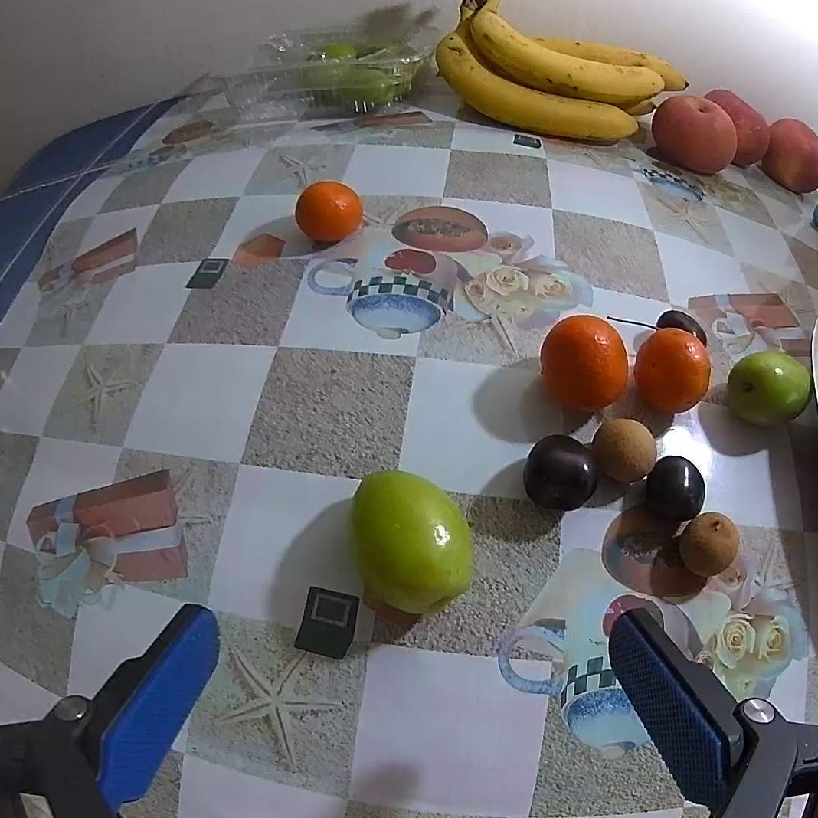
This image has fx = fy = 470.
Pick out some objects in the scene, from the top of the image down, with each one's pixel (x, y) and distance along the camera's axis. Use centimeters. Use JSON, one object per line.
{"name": "red peach", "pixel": [694, 133], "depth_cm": 24.1}
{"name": "orange fruit", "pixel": [325, 211], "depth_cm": 21.7}
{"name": "orange fruit", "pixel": [584, 358], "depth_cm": 16.7}
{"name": "orange fruit", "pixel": [672, 368], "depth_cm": 17.0}
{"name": "brown longan", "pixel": [624, 450], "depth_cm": 16.7}
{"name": "brown longan", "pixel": [709, 543], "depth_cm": 15.1}

